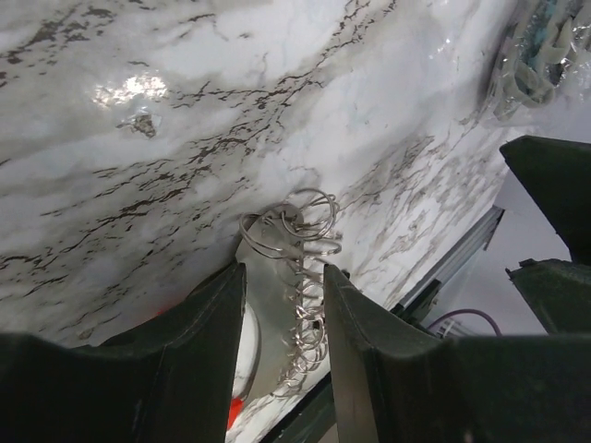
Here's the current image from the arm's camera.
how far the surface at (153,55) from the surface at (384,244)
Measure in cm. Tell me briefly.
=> Straight-line distance, the surface at (153,55) to the surface at (384,244): 22.3cm.
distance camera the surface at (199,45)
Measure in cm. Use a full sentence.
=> The surface at (199,45) sits 9.8cm from the camera.
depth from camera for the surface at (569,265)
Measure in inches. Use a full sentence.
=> Relative to the camera, the surface at (569,265) sits at a depth of 4.4in.
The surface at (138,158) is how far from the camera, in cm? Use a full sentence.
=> Seen from the camera, the surface at (138,158) lies at a depth of 10.1cm.
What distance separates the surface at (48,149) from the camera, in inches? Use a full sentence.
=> The camera sees the surface at (48,149) at a depth of 3.3in.
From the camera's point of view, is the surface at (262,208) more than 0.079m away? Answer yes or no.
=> yes
